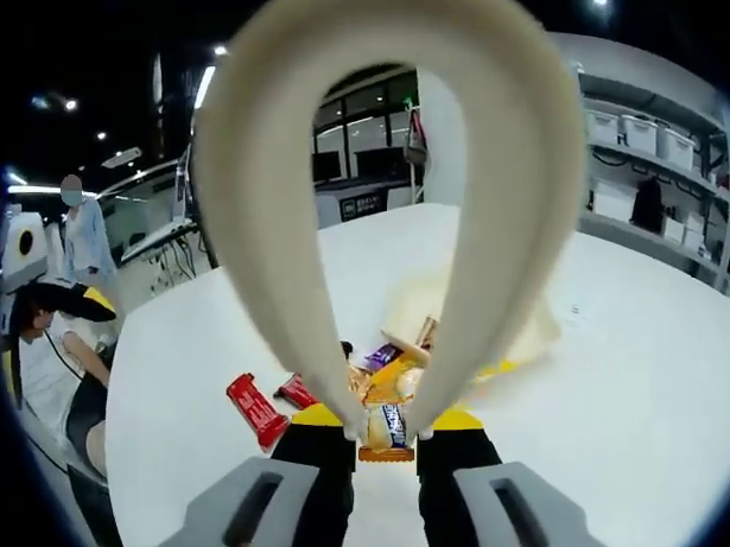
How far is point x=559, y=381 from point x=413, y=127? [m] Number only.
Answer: 2.628
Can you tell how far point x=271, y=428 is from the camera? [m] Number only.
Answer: 0.170
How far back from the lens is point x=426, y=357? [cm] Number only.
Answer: 21.0
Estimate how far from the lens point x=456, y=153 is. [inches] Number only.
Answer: 83.5
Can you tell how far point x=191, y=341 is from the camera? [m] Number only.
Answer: 0.305
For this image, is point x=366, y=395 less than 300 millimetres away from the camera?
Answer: Yes.
